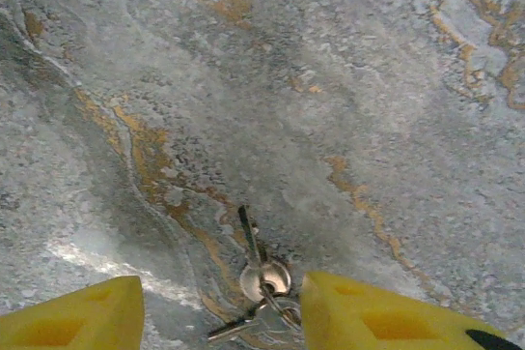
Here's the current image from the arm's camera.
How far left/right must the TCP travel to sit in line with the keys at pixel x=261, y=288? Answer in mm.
11 mm right
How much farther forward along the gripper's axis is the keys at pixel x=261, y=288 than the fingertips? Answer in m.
roughly 0.011 m
